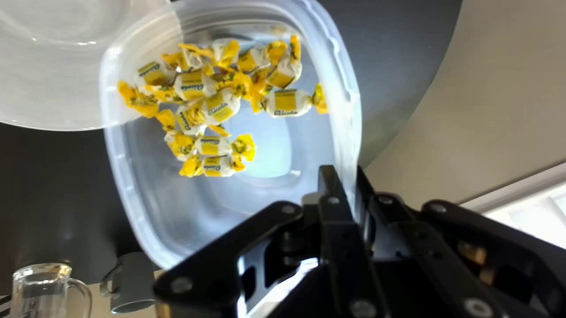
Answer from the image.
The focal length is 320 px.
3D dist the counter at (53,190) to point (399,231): 49.3 cm
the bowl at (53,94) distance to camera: 25.8 cm
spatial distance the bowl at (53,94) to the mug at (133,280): 49.6 cm
